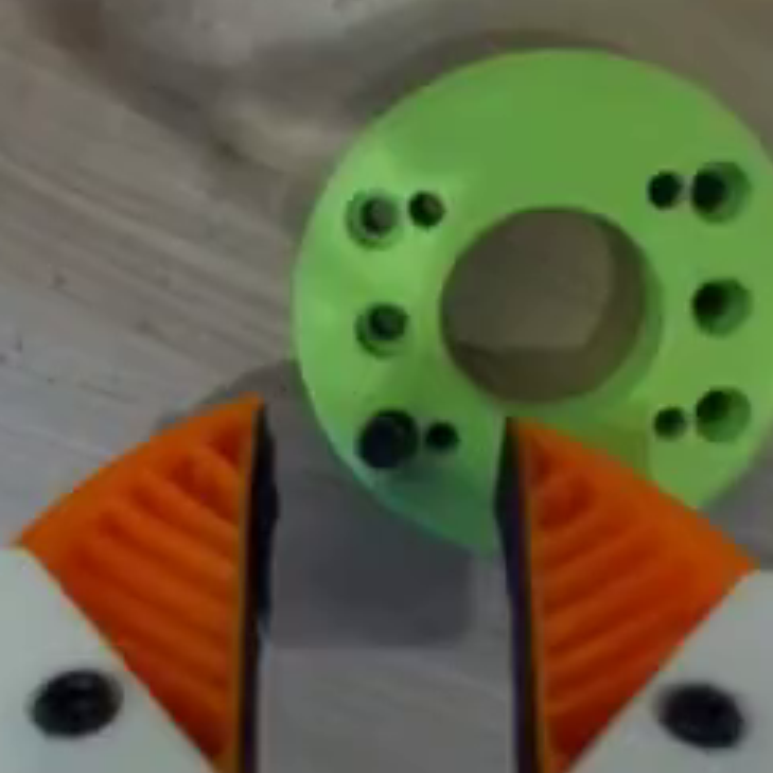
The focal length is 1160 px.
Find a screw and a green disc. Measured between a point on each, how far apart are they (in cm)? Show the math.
Screw: at (74, 704), depth ~ 14.3 cm
Green disc: at (583, 132), depth ~ 19.9 cm
Offset across the image ~ 11.1 cm
Depth offset = 19.9 - 14.3 = 5.6 cm
Total distance = sqrt(offset across the image**2 + depth offset**2) = sqrt(11.1**2 + 5.6**2) = 12.4 cm
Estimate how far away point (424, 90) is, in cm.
20.1
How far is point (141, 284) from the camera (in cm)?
22.8
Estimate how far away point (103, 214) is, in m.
0.226
